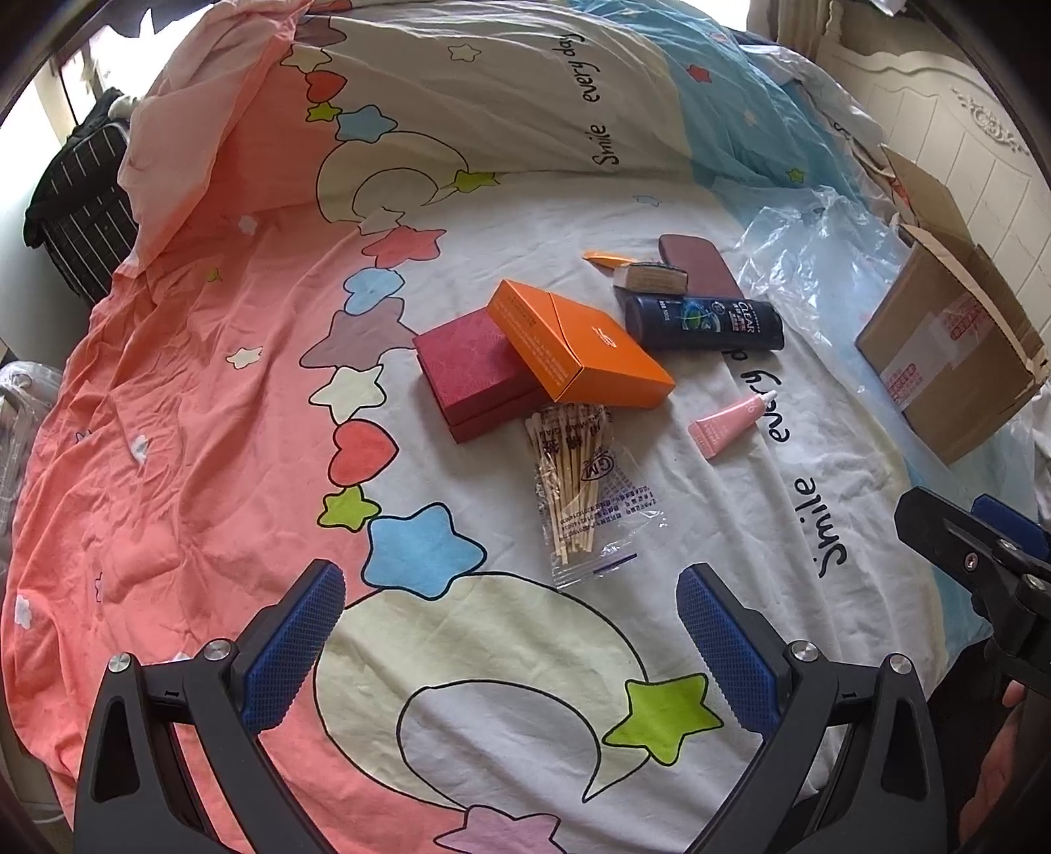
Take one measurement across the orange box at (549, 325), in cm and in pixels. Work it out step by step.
Actual size ≈ 9.8 cm
Endpoints: (503, 279), (630, 406)
Size in pixels = √((630 − 503)² + (406 − 279)²) = 180 px
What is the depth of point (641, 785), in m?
0.148
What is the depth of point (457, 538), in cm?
21.6
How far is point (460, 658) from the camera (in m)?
0.186
